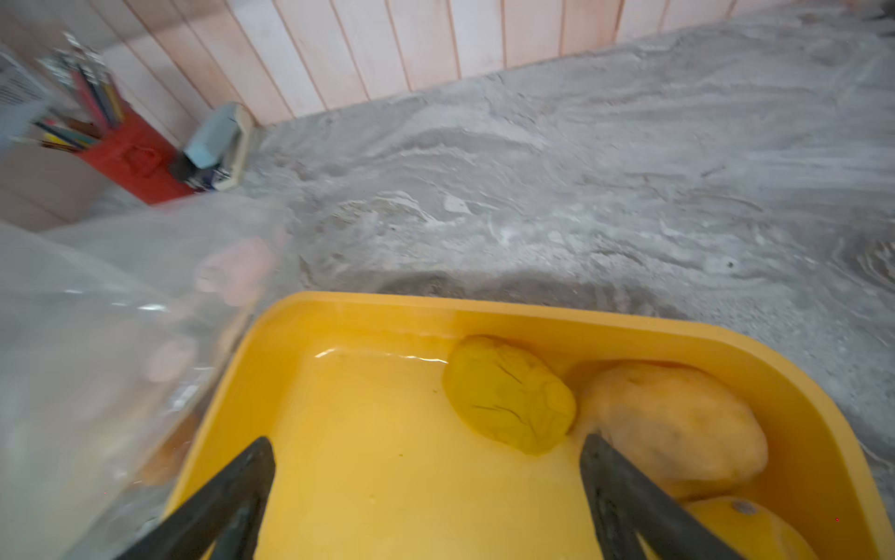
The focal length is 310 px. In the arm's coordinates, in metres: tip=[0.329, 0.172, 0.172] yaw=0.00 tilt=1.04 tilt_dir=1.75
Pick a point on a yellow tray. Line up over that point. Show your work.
Yellow tray: pixel (393, 485)
Where the gripper would land: (491, 470)
Error right in the image ≈ -0.074 m
Error up in the image ≈ -0.009 m
Image right, in the arm's axes = (cos(yaw), sin(yaw)) = (cos(0.00), sin(0.00)) = (1.000, 0.000)
Image up, in the arm's axes = (-sin(yaw), cos(yaw)) = (0.000, 1.000)
Move = error right × image right + error up × image up = -0.074 × (1.000, 0.000) + (-0.009) × (0.000, 1.000) = (-0.074, -0.009) m
Target = tip + move = (0.329, 0.172) + (-0.074, -0.009) = (0.255, 0.163) m
Length of the move = √((-0.074)² + (-0.009)²) = 0.075 m
Already lined up (within 0.02 m)? 0.075 ≥ 0.02, so no
